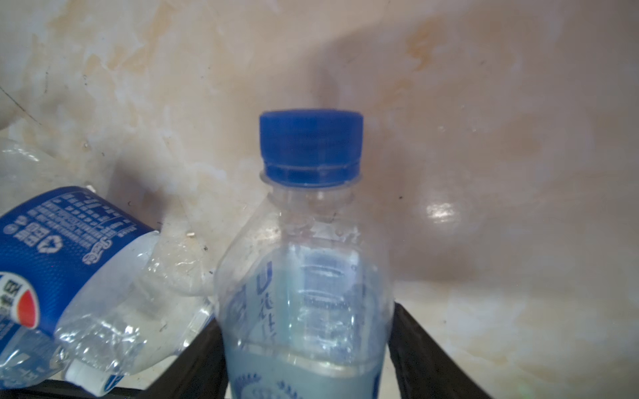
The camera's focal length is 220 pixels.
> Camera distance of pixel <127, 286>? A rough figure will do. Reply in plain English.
From the viewpoint of this photo, pixel <127, 286> is 101mm away.
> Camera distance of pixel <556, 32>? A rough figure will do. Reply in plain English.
From the viewpoint of this photo, pixel <556, 32> is 74mm away.
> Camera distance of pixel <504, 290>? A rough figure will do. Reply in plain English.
From the viewpoint of this photo, pixel <504, 290> is 102mm away.
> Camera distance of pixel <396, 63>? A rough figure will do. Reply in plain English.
From the viewpoint of this photo, pixel <396, 63> is 86mm away.
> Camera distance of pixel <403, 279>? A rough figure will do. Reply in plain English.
From the viewpoint of this photo, pixel <403, 279> is 112mm away.
